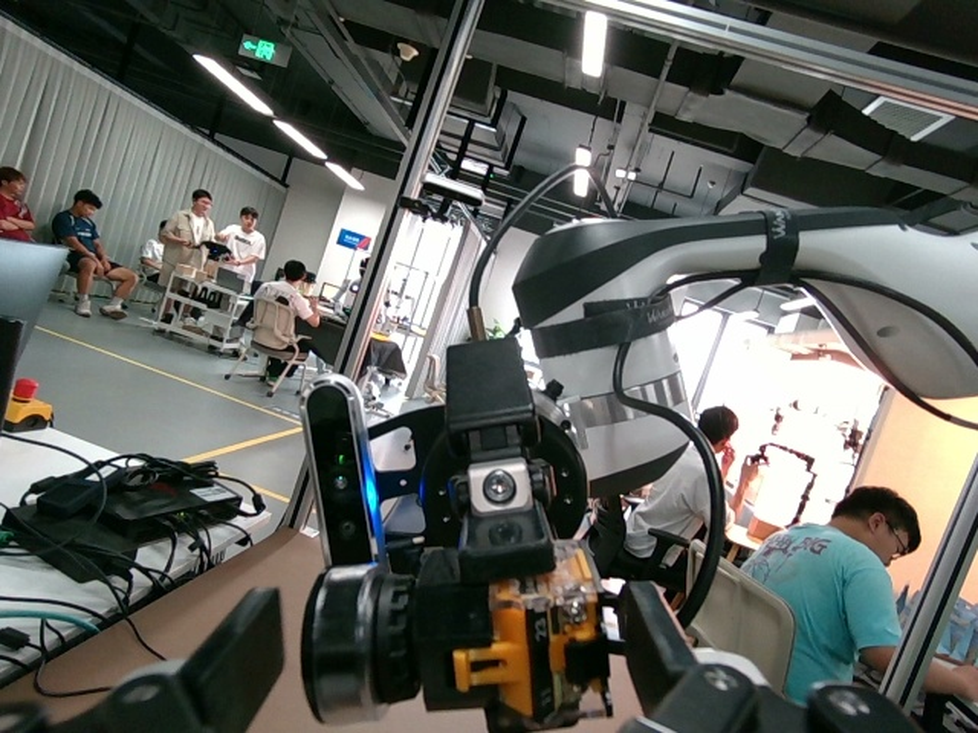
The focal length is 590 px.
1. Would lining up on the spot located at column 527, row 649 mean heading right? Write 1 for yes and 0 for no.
1
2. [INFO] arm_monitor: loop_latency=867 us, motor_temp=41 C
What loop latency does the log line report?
The log line reports a loop latency of 867 us.
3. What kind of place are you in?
You are in an indoor robotics lab or workshop with people sitting and standing around.
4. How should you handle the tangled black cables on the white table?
Gently, without pulling or snagging them.
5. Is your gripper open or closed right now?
It looks open.
